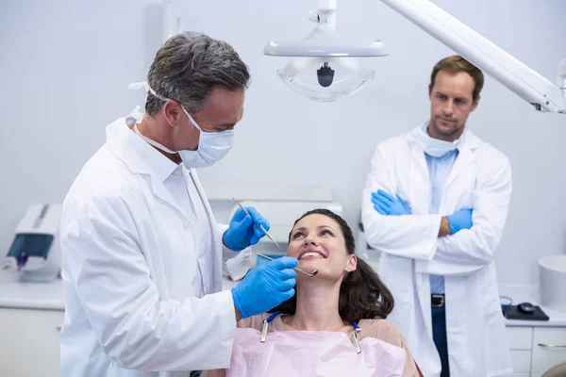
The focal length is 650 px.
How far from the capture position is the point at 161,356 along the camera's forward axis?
4.43ft

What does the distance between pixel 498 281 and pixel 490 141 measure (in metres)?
0.64

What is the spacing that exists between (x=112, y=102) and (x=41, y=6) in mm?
531

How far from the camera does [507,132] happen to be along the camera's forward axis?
2824mm

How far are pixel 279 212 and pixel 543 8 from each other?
4.66 feet

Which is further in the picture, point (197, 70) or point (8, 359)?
point (8, 359)

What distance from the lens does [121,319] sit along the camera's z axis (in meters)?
1.31

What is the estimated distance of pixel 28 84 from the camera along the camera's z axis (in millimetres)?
2982

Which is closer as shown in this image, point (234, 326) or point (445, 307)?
point (234, 326)

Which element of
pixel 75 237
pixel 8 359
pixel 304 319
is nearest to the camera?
pixel 75 237

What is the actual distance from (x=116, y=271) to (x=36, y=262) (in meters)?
1.59

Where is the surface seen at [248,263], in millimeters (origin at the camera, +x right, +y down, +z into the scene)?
(-104, 227, 1957)

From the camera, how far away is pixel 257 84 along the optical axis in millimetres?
2852

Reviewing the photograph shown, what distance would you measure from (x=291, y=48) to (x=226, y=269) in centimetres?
90

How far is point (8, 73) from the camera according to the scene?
9.79 ft

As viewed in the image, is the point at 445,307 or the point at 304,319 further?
the point at 445,307

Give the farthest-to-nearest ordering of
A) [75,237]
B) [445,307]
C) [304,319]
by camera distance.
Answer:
[445,307], [304,319], [75,237]

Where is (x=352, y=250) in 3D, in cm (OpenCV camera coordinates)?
(21, 19, 199)

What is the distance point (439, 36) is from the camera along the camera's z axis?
123 centimetres

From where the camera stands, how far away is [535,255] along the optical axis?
2904 mm

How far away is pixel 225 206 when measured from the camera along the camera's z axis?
2.93m

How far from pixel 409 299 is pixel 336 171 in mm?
809

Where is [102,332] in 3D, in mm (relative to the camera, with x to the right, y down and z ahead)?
(-371, 295, 1326)
